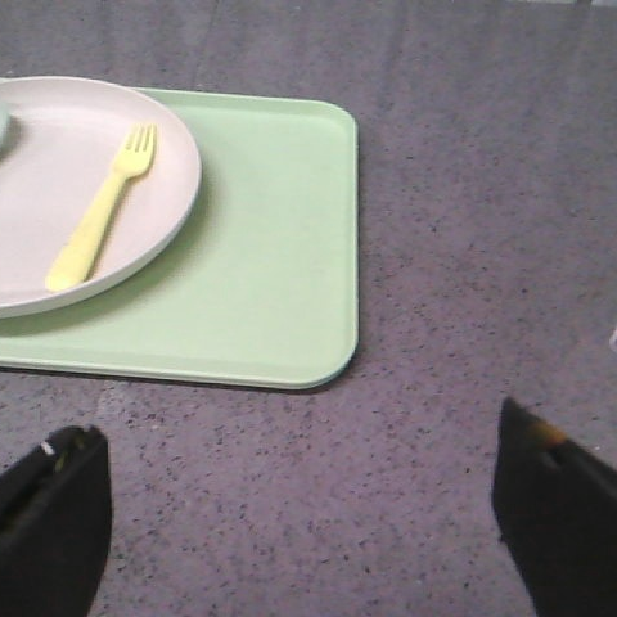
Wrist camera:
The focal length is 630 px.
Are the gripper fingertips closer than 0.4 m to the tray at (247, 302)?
yep
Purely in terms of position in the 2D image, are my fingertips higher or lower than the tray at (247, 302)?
The fingertips are lower in the 2D image.
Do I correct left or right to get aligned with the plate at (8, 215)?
Easy: left.
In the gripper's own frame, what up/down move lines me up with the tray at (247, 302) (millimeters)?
You'd move 62 mm down.
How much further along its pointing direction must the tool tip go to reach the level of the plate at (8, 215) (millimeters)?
Approx. 301 mm.
